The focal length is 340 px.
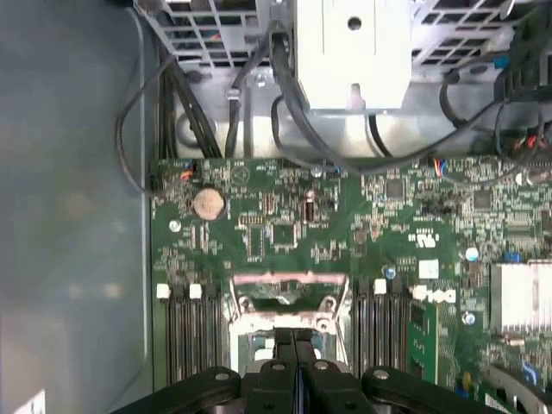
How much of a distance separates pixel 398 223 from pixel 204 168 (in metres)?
0.134

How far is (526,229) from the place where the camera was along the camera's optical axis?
22.5 centimetres

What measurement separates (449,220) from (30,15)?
0.240 meters

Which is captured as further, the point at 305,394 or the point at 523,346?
the point at 523,346

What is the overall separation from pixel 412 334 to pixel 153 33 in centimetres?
25.6

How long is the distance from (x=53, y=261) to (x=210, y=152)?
0.425 feet

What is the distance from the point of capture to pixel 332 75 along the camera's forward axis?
14.4cm

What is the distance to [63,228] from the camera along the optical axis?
136 mm

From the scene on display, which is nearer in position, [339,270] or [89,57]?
[89,57]

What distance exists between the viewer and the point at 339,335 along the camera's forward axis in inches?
8.84

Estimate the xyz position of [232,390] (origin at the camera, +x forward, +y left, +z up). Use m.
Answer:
(0.103, 0.013, -0.054)

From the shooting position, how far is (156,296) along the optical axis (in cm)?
22.7

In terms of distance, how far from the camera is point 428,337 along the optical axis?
19.9cm

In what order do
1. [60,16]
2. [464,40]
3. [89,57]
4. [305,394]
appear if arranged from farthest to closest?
[464,40], [89,57], [60,16], [305,394]

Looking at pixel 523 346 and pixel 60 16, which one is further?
pixel 523 346

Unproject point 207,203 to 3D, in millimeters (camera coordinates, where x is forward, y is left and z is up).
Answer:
(222, 43, 5)

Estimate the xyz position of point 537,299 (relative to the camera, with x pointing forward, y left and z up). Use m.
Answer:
(0.218, -0.170, -0.057)

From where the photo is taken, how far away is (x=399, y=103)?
145mm

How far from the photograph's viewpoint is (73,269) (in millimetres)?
144

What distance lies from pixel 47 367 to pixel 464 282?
23.3 cm

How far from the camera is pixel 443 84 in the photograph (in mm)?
218

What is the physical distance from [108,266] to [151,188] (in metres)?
0.061

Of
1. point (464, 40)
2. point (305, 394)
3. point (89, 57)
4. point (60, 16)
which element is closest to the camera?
point (305, 394)
